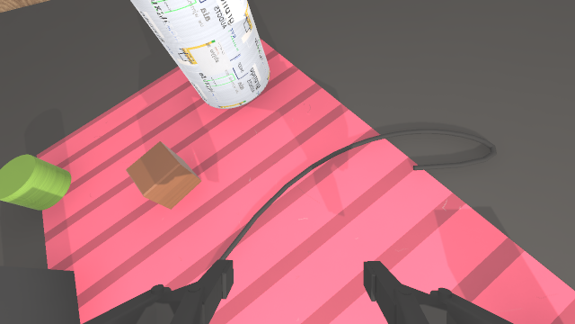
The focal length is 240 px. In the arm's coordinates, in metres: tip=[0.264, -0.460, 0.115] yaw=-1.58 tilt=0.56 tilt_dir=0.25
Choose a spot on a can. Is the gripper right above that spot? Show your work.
Can: pixel (211, 47)
Going straight down, the gripper lands at: (304, 275)
Offset right in the picture ≈ -0.053 m
Offset up in the picture ≈ 0.143 m
Picture right, in the arm's axes = (cos(yaw), sin(yaw)) = (cos(-1.58), sin(-1.58)) = (-0.009, -1.000)
Picture up, in the arm's axes = (-sin(yaw), cos(yaw)) = (1.000, -0.009)
Move = offset right × picture right + offset up × picture up = -0.053 × (-0.009, -1.000) + 0.143 × (1.000, -0.009) = (0.143, 0.052) m
Target = tip + move = (0.264, -0.460) + (0.143, 0.052) = (0.407, -0.408) m
Distance to move = √(0.143² + 0.052²) = 0.152 m
Lined up (within 0.02 m)? 0.152 ≥ 0.02, so no
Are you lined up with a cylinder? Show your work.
Cylinder: pixel (32, 183)
Going straight down, the gripper lands at: (304, 275)
Offset right in the picture ≈ -0.221 m
Offset up in the picture ≈ 0.067 m
Picture right, in the arm's axes = (cos(yaw), sin(yaw)) = (cos(-1.58), sin(-1.58)) = (-0.009, -1.000)
Picture up, in the arm's axes = (-sin(yaw), cos(yaw)) = (1.000, -0.009)
Move = offset right × picture right + offset up × picture up = -0.221 × (-0.009, -1.000) + 0.067 × (1.000, -0.009) = (0.069, 0.220) m
Target = tip + move = (0.264, -0.460) + (0.069, 0.220) = (0.333, -0.240) m
Distance to move = √(0.069² + 0.220²) = 0.231 m
Lined up (within 0.02 m)? 0.231 ≥ 0.02, so no
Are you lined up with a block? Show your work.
Block: pixel (163, 175)
Going straight down, the gripper lands at: (304, 275)
Offset right in the picture ≈ -0.094 m
Offset up in the picture ≈ 0.061 m
Picture right, in the arm's axes = (cos(yaw), sin(yaw)) = (cos(-1.58), sin(-1.58)) = (-0.009, -1.000)
Picture up, in the arm's axes = (-sin(yaw), cos(yaw)) = (1.000, -0.009)
Move = offset right × picture right + offset up × picture up = -0.094 × (-0.009, -1.000) + 0.061 × (1.000, -0.009) = (0.062, 0.093) m
Target = tip + move = (0.264, -0.460) + (0.062, 0.093) = (0.326, -0.367) m
Distance to move = √(0.062² + 0.093²) = 0.112 m
Lined up (within 0.02 m)? 0.112 ≥ 0.02, so no
